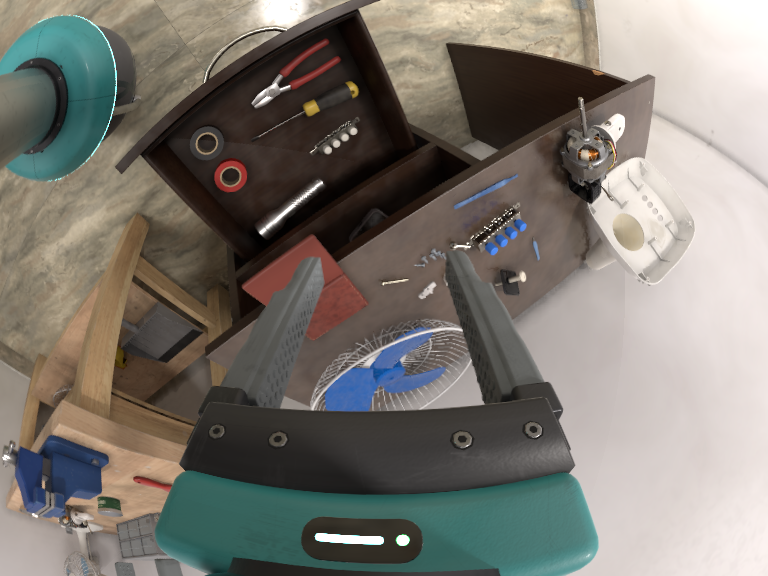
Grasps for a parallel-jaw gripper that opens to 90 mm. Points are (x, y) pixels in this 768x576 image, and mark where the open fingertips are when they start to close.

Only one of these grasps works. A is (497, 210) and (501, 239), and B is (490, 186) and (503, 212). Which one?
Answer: A

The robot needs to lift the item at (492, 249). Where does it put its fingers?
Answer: [[476, 229], [480, 255]]

